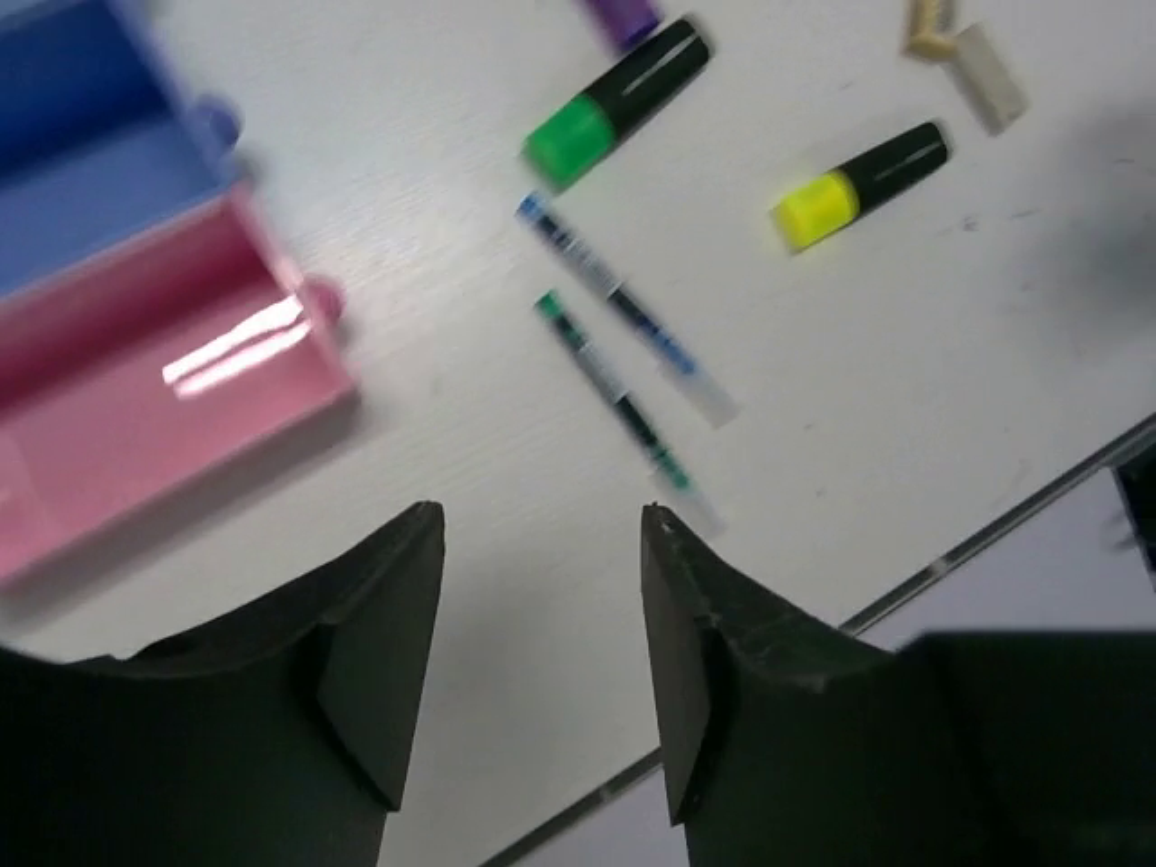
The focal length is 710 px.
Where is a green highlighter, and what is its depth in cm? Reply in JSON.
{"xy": [587, 127], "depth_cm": 31.3}
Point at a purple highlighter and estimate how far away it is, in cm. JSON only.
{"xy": [624, 35], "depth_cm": 32.0}
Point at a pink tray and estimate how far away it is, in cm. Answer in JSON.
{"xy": [183, 347], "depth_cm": 28.9}
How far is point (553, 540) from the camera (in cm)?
33.0
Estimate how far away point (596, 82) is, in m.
0.318
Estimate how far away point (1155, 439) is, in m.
0.414
